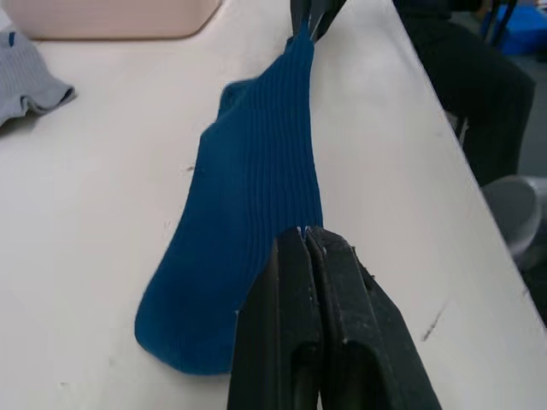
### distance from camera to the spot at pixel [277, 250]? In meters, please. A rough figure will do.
0.08 m

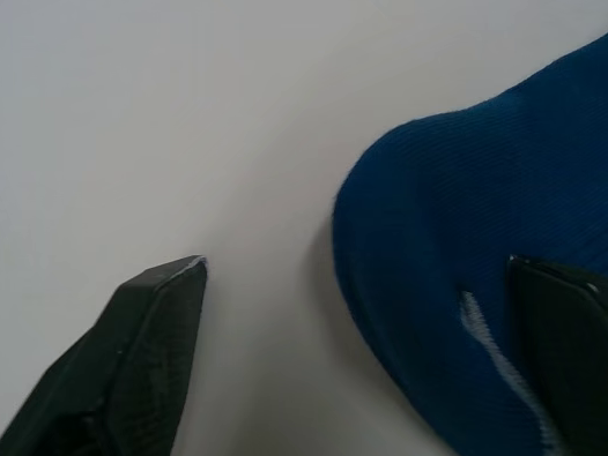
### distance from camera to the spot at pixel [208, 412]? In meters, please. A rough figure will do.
0.09 m

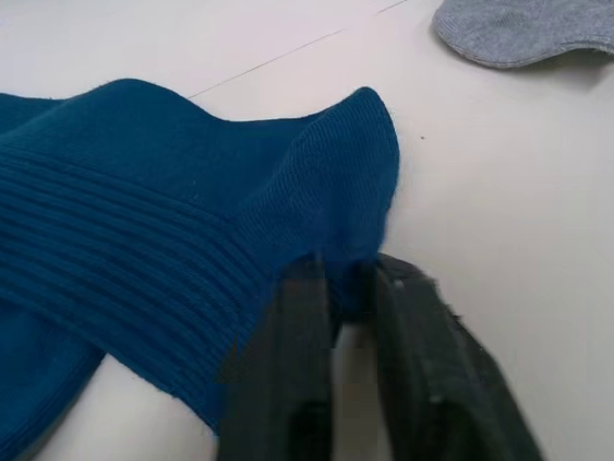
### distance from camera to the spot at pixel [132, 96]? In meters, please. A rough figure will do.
0.14 m

